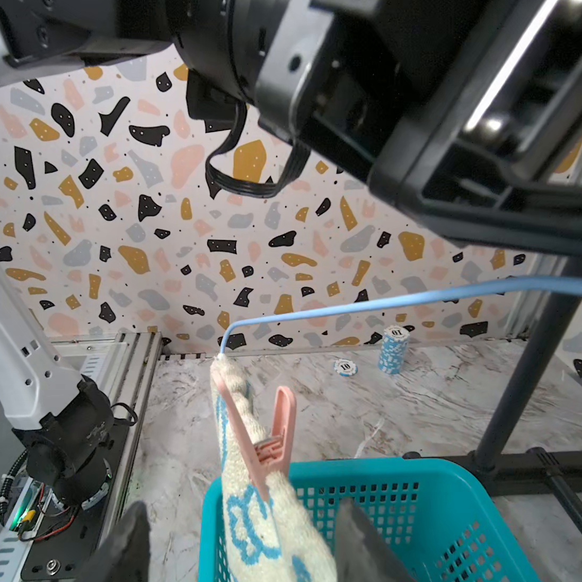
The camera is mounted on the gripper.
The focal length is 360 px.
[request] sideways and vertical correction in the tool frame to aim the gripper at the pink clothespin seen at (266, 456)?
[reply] right by 0.010 meters / down by 0.043 meters
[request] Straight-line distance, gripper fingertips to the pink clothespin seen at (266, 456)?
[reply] roughly 0.075 meters
